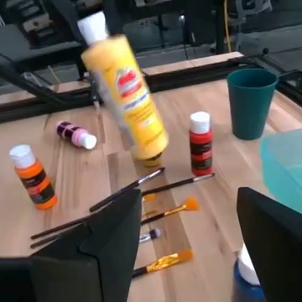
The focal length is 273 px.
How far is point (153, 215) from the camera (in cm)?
36.8
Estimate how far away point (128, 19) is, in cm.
31.2
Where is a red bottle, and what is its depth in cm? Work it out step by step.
Location: (200, 144)
Edges: (189, 144), (211, 144)
Size in pixels = 211 - 189 = 22 px
Physical size ≈ 3.1 cm
Distance from the camera = focal length · physical size / size in pixels = 273 · 3.1 / 22 = 38.5 cm
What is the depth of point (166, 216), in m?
0.370
